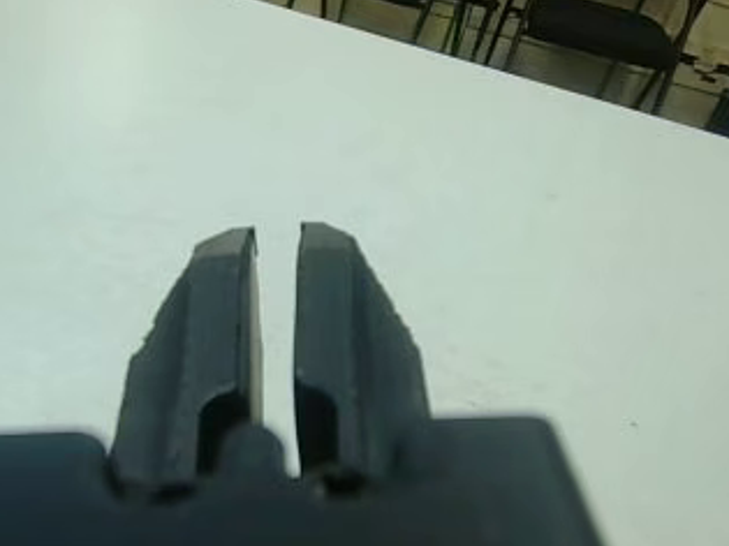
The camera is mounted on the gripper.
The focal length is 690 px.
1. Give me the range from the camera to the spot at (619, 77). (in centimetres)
roughly 241.9 cm
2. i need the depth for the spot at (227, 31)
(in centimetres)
roughly 52.5 cm
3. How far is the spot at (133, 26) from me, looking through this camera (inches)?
roughly 19.2 in
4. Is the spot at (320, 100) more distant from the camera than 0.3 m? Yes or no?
yes
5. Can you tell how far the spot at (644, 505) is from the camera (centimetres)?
roughly 24.1 cm
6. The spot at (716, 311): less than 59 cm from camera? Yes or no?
yes
